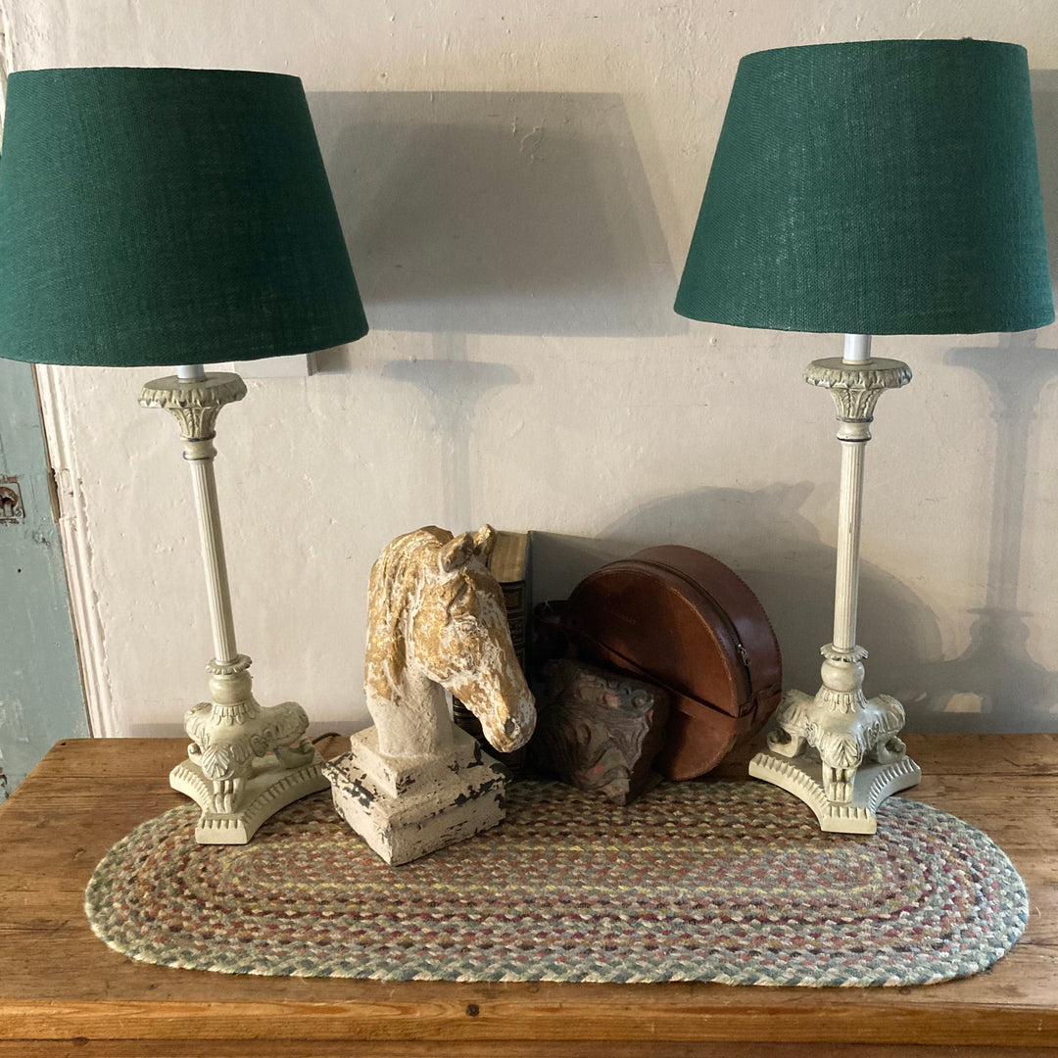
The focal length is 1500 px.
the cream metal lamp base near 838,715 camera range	114.9 cm
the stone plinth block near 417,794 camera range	110.3 cm
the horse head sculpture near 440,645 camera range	103.9 cm
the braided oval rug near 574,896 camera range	106.2 cm
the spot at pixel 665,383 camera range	123.0 cm
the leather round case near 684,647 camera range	115.2 cm
